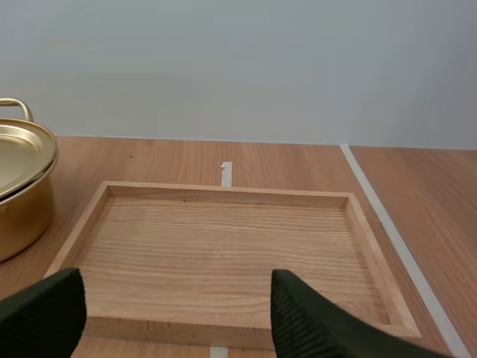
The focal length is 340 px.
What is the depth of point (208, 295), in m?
0.254
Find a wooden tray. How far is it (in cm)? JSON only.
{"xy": [175, 260], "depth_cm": 28.4}
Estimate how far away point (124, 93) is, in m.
0.454
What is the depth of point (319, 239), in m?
0.306
